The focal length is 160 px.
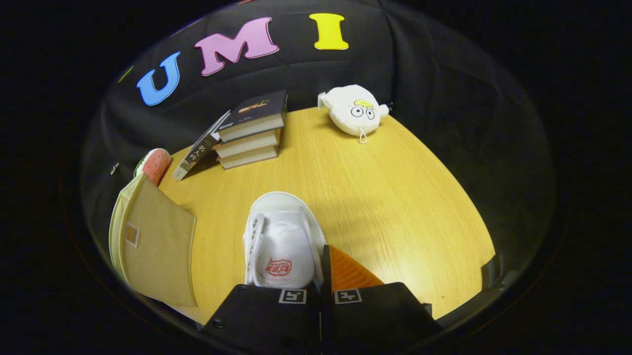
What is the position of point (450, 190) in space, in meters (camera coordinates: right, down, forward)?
(0.268, 0.015, 0.256)

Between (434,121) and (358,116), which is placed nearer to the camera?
(358,116)

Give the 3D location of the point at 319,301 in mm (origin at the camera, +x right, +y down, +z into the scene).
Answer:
(-1, 70, 62)

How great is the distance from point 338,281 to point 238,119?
41.1 centimetres

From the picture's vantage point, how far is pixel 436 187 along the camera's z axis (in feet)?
0.877

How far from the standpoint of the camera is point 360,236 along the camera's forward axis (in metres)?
0.232

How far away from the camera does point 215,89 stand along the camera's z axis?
0.488 metres

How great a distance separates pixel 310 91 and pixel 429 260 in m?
0.816

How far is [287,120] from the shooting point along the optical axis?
54.6 centimetres

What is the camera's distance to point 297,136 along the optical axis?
17.96 inches

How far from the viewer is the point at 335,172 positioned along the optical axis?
336 mm

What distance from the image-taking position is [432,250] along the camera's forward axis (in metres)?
0.189

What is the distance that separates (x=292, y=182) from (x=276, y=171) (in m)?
0.059

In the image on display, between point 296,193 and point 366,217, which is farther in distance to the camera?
point 296,193

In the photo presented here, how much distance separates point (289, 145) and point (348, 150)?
0.538ft

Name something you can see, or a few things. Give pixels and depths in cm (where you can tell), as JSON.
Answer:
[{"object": "white plush toy", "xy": [353, 111], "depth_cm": 35.2}, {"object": "wooden table", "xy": [385, 197], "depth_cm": 27.5}, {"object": "beige fabric storage box", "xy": [153, 241]}, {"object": "white shoe", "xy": [281, 236]}]

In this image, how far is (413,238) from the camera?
0.212 meters

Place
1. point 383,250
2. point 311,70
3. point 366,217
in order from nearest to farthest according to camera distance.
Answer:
point 383,250 → point 366,217 → point 311,70
